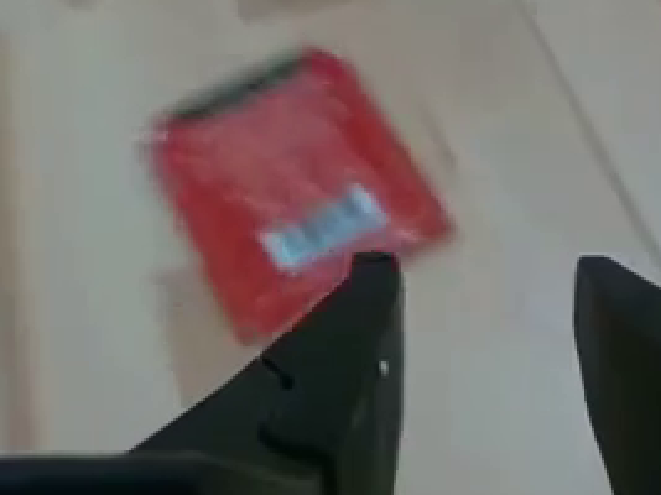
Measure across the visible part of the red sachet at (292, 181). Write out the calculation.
Real span ~ 6.5 cm
Edge pixels: (192, 242), (390, 124)
Span in the image = sqrt((390 - 192)**2 + (242 - 124)**2) = 230 px
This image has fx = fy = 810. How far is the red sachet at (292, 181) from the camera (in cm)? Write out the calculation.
Distance = focal length * real span / span in the image = 810 * 6.5 / 230 = 22.9 cm
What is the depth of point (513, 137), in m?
0.239
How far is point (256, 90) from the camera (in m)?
0.242
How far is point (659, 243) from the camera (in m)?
0.223
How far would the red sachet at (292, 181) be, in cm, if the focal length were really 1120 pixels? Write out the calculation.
Distance = focal length * real span / span in the image = 1120 * 6.5 / 230 = 31.7 cm
